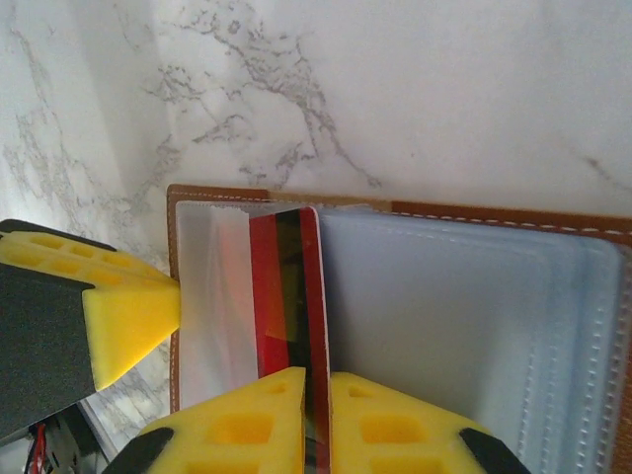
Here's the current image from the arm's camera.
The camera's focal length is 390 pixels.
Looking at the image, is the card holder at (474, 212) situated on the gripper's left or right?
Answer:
I'm going with right.
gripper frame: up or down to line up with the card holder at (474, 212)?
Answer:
The gripper should go up.
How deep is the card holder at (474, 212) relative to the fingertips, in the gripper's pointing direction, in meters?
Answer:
Estimated 0.006 m.
